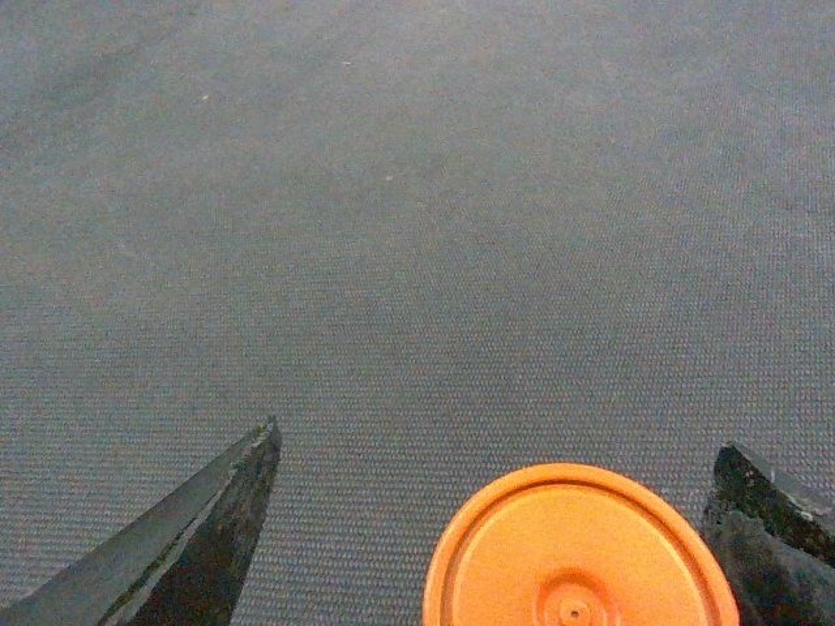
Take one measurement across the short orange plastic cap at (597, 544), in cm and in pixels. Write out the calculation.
Physical size ≈ 4.1 cm
Edge pixels: (437, 544), (705, 544)
Apparent size = 705 - 437 = 268 px
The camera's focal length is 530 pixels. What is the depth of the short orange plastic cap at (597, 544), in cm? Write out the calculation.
Distance from the camera = focal length × physical size / apparent size = 530 × 4.1 / 268 = 8.1 cm
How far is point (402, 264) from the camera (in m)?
0.241
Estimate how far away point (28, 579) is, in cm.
17.0
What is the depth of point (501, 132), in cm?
30.6
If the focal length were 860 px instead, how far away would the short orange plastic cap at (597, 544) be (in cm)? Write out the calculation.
Distance from the camera = focal length × physical size / apparent size = 860 × 4.1 / 268 = 13.2 cm
